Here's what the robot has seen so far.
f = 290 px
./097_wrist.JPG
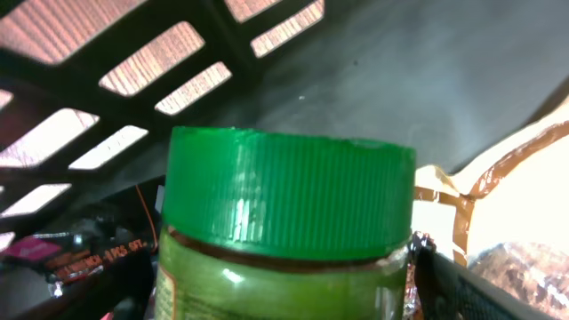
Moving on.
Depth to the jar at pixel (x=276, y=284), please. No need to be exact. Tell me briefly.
6 cm from the camera.
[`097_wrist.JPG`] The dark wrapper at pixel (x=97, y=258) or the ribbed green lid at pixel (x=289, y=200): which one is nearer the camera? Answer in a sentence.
The ribbed green lid sits closer.
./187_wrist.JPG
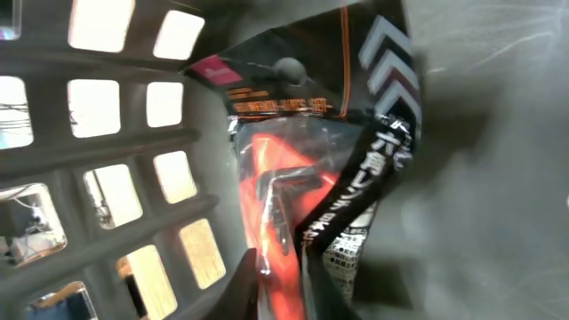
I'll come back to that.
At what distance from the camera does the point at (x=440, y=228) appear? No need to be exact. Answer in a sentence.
The depth is 9 cm.
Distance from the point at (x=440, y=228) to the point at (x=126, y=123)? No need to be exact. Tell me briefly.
roughly 10 cm
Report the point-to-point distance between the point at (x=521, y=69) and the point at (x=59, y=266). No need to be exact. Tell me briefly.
Roughly 13 cm.
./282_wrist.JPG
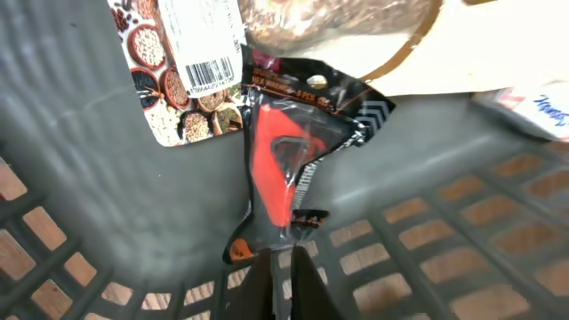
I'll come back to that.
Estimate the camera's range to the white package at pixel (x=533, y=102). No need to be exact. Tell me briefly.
About 17 cm.
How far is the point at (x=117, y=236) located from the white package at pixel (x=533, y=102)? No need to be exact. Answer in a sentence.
My estimate is 27 cm.
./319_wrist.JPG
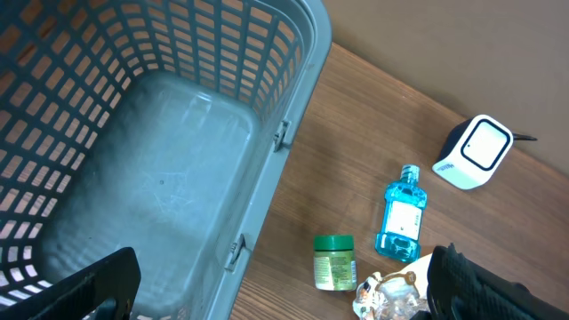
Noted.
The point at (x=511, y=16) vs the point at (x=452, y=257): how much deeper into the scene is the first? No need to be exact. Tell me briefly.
Around 35 cm, I think.
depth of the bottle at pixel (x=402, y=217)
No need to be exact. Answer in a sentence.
The depth is 51 cm.
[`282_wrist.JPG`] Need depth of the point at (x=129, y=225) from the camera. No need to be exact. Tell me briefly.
Maybe 19 cm.
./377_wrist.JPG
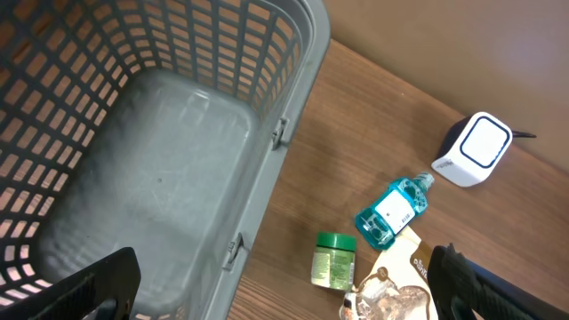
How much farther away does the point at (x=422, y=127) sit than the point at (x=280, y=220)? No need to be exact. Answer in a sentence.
That's about 10 cm.
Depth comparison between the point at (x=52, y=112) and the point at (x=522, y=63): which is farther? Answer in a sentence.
That's the point at (x=522, y=63).
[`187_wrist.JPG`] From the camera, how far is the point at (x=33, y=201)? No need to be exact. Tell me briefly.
Around 8 cm.
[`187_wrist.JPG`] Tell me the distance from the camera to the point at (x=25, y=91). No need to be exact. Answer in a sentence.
It's 7 cm away.
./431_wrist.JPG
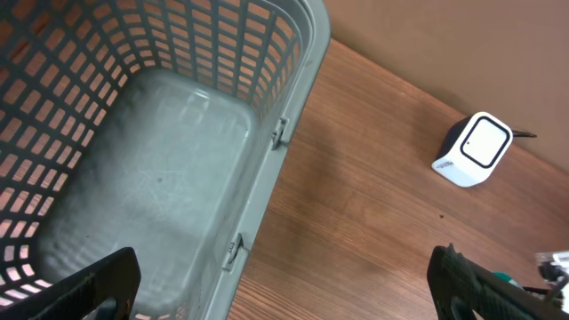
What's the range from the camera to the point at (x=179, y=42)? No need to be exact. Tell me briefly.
About 44 cm from the camera.
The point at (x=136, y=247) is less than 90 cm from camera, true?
Yes.
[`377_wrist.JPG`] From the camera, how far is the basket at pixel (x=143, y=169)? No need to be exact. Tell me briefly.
Roughly 48 cm.
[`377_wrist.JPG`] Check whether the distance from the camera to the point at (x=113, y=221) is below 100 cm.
Yes.
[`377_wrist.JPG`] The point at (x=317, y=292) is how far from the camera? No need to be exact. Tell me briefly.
Roughly 48 cm.
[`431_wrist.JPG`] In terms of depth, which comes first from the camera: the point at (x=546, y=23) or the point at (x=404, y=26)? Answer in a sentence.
Pretty sure it's the point at (x=546, y=23).
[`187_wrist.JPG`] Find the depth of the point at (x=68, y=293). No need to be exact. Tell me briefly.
8 cm from the camera.
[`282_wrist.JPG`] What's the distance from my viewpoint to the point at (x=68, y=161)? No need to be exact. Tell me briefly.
Depth: 18 cm.
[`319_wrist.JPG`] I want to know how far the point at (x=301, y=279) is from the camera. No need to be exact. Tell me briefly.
Depth: 49 cm.
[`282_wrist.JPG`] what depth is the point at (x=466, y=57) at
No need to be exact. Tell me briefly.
Approximately 17 cm.
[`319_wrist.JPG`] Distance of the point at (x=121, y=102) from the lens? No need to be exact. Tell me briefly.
Roughly 46 cm.
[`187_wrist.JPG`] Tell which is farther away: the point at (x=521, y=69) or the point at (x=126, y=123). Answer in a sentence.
The point at (x=126, y=123) lies farther out.
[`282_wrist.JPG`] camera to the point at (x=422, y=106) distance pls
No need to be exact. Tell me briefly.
Roughly 18 cm from the viewpoint.
